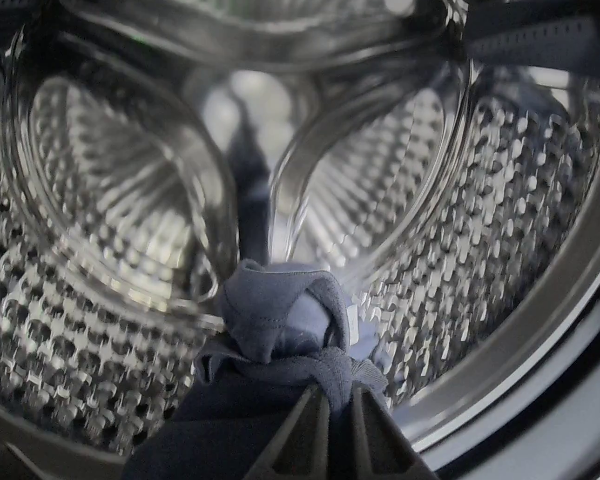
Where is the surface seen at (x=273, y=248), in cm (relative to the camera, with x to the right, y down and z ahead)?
(-2.7, 0.9, 25.3)

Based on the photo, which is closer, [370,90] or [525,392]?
[525,392]

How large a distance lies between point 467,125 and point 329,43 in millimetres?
174

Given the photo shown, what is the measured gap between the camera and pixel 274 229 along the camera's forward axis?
0.245m

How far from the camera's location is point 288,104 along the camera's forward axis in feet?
0.633

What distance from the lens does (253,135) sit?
200 mm

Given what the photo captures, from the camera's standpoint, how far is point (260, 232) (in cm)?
24.3

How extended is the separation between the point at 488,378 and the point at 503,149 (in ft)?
0.696

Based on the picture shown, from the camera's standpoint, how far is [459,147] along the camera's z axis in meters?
0.229

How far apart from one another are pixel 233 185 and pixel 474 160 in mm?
248

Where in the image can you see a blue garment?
[269,317]

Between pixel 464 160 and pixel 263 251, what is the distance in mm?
242

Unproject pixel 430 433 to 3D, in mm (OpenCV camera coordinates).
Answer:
(75, 115, 104)

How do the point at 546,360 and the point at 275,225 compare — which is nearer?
the point at 546,360

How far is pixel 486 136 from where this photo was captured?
0.658ft

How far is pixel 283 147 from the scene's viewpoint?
20.9cm

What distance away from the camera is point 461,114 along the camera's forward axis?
217 millimetres
